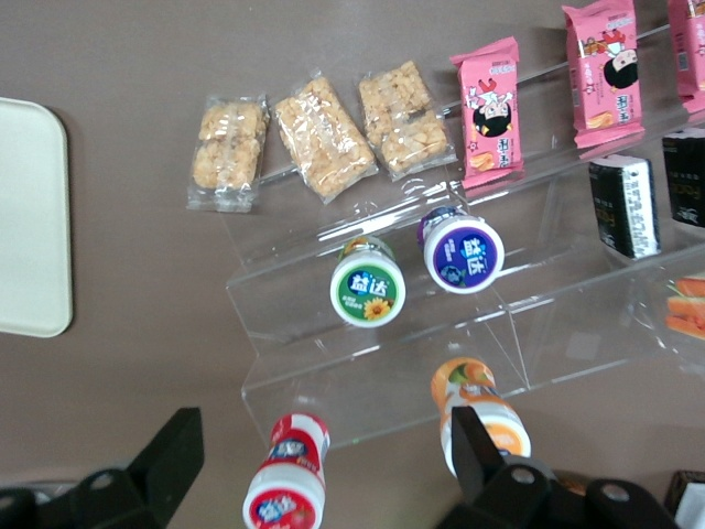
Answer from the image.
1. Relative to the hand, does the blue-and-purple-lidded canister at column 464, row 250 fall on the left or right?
Right!
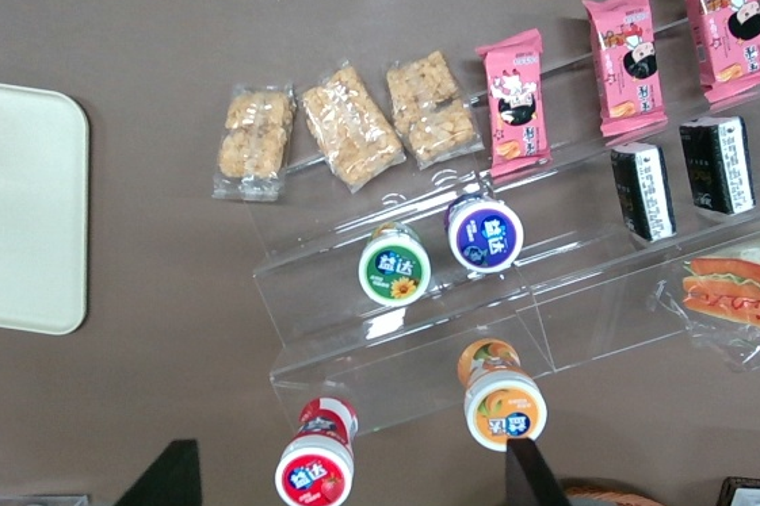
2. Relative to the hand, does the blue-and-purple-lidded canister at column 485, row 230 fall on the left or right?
Right!
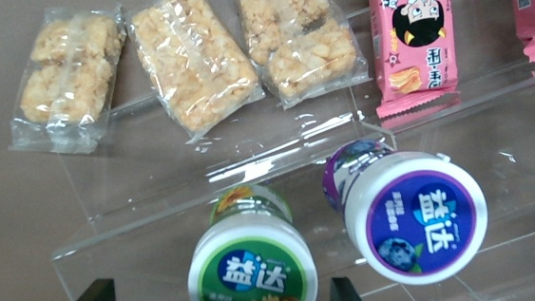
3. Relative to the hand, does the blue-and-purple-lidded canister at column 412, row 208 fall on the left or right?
Right!
